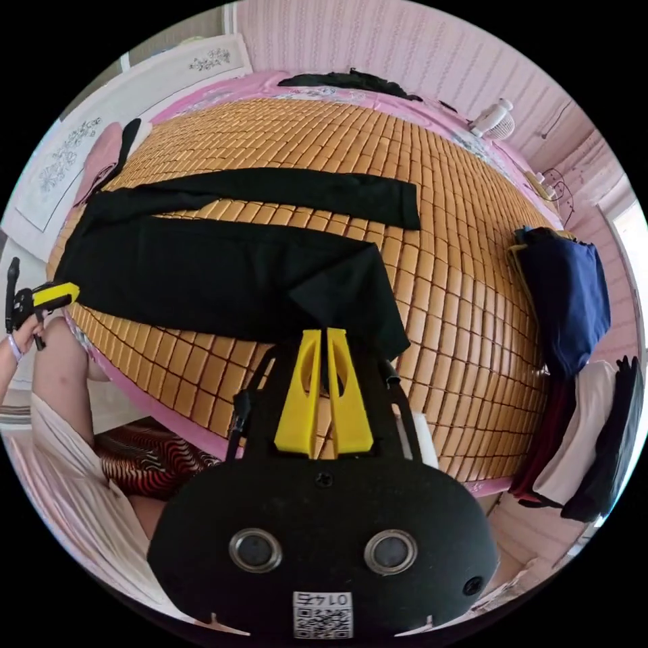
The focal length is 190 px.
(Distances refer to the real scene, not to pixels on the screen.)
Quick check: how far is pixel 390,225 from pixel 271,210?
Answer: 184 millimetres
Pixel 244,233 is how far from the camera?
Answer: 234 millimetres
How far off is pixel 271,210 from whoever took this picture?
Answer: 250 millimetres
